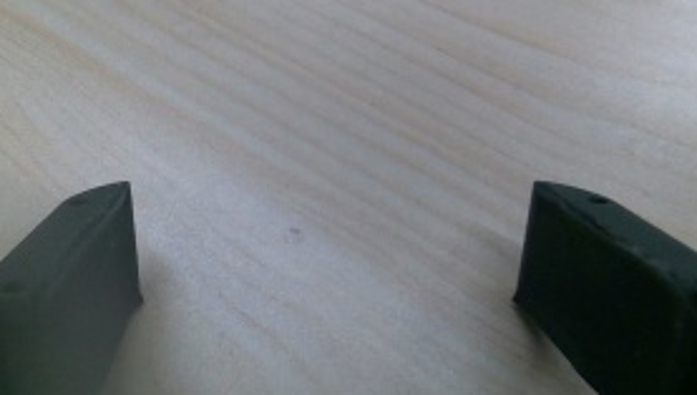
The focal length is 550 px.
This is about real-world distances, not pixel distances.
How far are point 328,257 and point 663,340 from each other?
5.6 centimetres

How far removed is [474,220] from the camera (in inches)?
4.54

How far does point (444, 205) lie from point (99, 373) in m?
0.07

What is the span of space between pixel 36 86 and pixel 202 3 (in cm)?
4.6

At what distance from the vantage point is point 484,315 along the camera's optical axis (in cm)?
10.6

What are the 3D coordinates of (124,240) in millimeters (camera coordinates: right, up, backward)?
(-34, -7, -80)

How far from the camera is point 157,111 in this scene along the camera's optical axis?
0.12 meters

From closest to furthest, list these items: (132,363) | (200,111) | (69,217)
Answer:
(69,217)
(132,363)
(200,111)

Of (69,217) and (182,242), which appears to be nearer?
(69,217)

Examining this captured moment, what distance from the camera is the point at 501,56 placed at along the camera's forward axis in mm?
137

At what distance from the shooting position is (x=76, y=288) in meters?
0.07

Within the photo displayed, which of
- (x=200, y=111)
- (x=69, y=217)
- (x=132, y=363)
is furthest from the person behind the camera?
(x=200, y=111)

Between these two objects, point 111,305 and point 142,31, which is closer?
point 111,305

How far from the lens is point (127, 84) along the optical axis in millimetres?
123

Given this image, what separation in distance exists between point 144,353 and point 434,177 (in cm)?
6.8

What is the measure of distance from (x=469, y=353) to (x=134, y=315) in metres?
0.06

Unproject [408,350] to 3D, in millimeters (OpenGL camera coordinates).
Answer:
(11, -28, -101)

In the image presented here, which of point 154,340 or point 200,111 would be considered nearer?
point 154,340

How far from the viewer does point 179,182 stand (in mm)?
112

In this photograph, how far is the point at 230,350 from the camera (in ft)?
0.32

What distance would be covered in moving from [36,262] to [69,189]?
2.04 inches

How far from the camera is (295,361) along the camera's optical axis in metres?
0.10

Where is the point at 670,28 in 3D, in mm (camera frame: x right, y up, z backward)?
(80, 43, -147)
